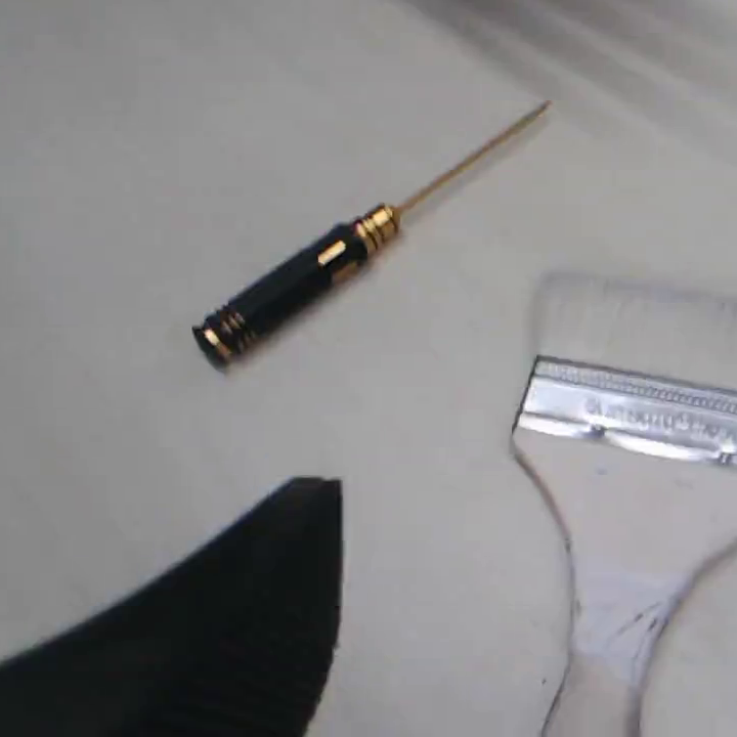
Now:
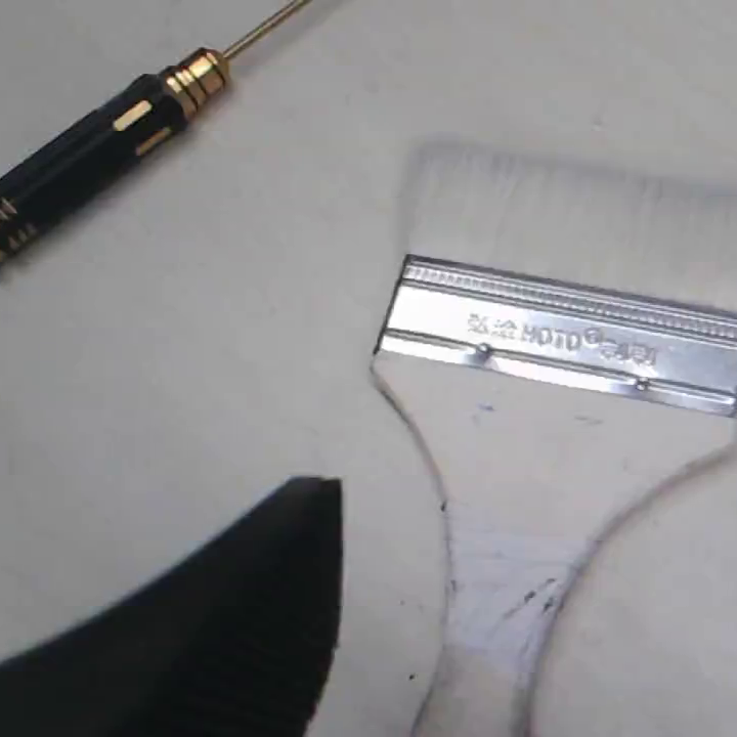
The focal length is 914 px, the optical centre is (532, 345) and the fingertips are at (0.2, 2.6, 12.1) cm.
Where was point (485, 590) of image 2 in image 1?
[601, 610]
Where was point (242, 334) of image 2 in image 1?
[409, 416]
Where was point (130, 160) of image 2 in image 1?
[327, 285]
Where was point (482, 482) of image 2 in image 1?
[598, 528]
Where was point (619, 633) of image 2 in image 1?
[711, 654]
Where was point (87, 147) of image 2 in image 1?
[298, 275]
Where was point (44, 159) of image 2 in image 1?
[266, 283]
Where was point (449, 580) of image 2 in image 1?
[574, 602]
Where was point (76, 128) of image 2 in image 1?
[291, 261]
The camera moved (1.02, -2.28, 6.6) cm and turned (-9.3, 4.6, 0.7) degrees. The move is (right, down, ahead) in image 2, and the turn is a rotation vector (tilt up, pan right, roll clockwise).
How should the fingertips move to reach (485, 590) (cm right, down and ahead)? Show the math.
Match in image 1: (601, 610)
Lens distortion: small
Without the rotation = (601, 610) rotated by (9.3, -4.6, -0.7) degrees = (529, 454)
Disparity in y = 454 − 590 = -136 px
Pixels from centre = 454 − 345 = 109 px
Depth = (focal length × move down − pixels from centre × move ahead) ÷ disparity = (914 × (-2.28) − 109 × 6.6) ÷ (-136) = (-2083.92 − 719.4) ÷ (-136) = -2803.32 ÷ (-136) = 20.6 cm
Right of the camera = (x − centre x) × depth ÷ focal length = (485 − 532) × 20.6 ÷ 914 = -1.1 cm
Down from the camera = (y − centre y) × depth ÷ focal length = (590 − 345) × 20.6 ÷ 914 = 5.5 cm
Offset = (right, down, depth) − fingertips = (-1.1, 5.5, 20.6) − (0.2, 2.6, 12.1) = (-1.3, 2.9, 8.5) cm
Between the fingers? no
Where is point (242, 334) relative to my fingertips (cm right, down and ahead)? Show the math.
Match in image 1: (409, 416)
Lens distortion: small
Without the rotation = (409, 416) rotated by (9.3, -4.6, -0.7) degrees = (333, 269)
Disparity in x = 333 − 242 = 91 px
Pixels from centre = 333 − 532 = -199 px
Depth = (focal length × move right − pixels from centre × move ahead) ÷ disparity = (914 × 1.02 − (-199) × 6.6) ÷ 91 = (932.28 − (-1313.4)) ÷ 91 = 2245.68 ÷ 91 = 24.7 cm
Right of the camera = (x − centre x) × depth ÷ focal length = (242 − 532) × 24.7 ÷ 914 = -7.8 cm
Down from the camera = (y − centre y) × depth ÷ focal length = (334 − 345) × 24.7 ÷ 914 = -0.3 cm
Offset = (right, down, depth) − fingertips = (-7.8, -0.3, 24.7) − (0.2, 2.6, 12.1) = (-8.0, -2.9, 12.6) cm
Between the fingers? no
